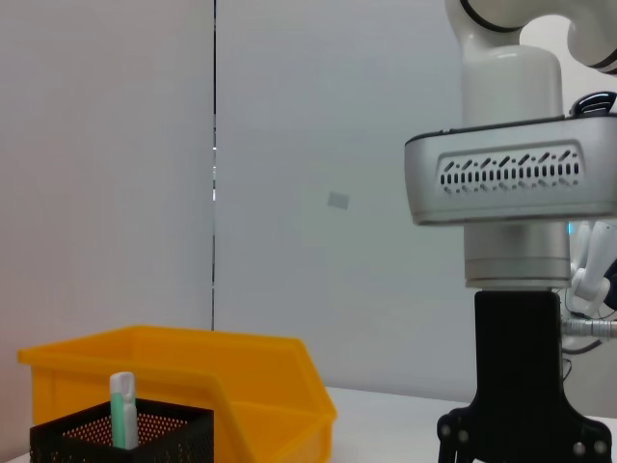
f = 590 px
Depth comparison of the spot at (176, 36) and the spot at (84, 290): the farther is the spot at (176, 36).
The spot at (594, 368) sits 90.2 inches from the camera.
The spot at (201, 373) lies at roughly 15.5 inches from the camera.
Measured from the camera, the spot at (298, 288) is 34.1 inches away.
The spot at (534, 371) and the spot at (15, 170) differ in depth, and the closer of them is the spot at (534, 371).
